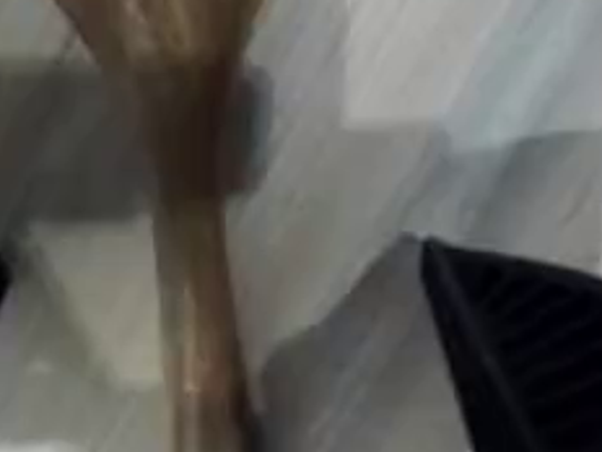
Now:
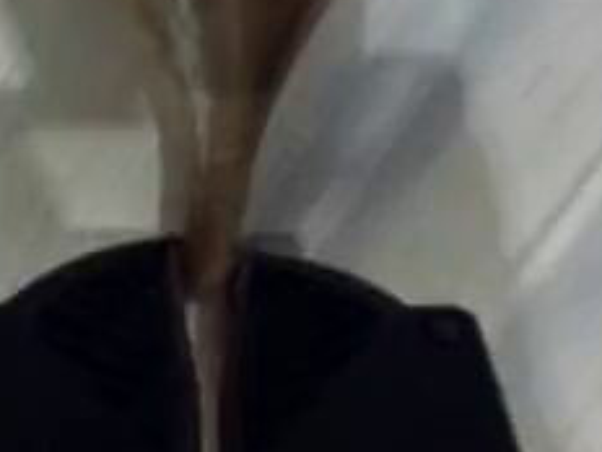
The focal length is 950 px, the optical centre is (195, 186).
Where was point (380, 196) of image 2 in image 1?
hidden
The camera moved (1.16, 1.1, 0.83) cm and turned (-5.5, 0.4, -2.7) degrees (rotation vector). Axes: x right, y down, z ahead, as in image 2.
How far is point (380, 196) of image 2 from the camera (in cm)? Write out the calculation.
In image 1: hidden, so can't triangulate
Estimated depth ≈ 21.9 cm
